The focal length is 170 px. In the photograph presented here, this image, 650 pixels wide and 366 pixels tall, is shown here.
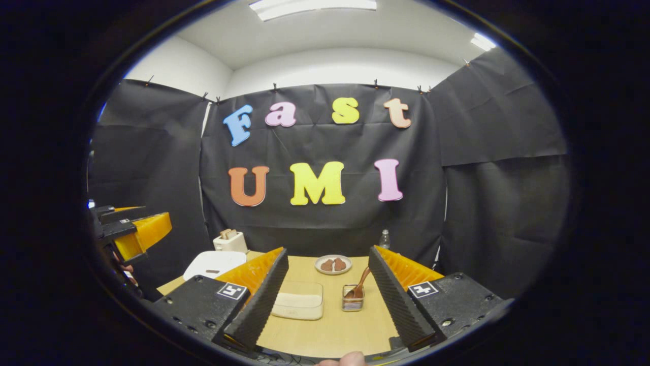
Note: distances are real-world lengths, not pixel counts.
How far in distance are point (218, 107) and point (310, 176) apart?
43.55 inches

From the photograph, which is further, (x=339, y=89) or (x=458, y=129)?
(x=339, y=89)

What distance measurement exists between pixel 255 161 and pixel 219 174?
31.8 centimetres

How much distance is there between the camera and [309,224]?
3.373 feet

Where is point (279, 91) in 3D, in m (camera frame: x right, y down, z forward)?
(-0.389, -0.877, 1.081)

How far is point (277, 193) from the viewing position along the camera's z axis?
105.6cm

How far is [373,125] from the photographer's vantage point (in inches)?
43.18

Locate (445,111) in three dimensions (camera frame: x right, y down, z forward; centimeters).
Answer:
(93.6, -67.9, 90.2)

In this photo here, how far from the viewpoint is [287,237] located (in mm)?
1017

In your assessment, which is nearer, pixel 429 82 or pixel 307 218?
pixel 307 218

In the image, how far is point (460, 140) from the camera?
785mm

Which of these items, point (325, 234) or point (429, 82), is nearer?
point (325, 234)

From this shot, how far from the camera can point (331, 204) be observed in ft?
3.448

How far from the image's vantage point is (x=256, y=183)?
1.056 meters

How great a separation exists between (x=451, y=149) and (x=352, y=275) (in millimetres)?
1125

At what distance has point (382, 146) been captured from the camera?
1078 mm

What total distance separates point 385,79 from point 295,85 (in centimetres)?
87.8
